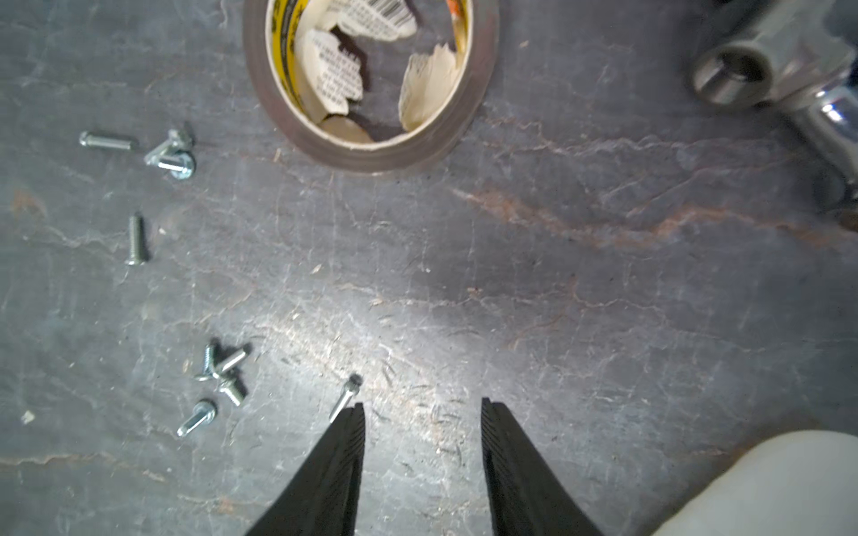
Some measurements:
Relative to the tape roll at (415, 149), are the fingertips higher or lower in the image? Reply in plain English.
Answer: In the image, the fingertips appear lower than the tape roll at (415, 149).
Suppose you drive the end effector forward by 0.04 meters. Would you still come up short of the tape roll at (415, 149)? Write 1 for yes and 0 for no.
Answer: 1
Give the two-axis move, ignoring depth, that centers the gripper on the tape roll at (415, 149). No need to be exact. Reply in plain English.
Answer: Needs 0.00 meters to the left and 0.07 meters up to point at the tape roll at (415, 149).
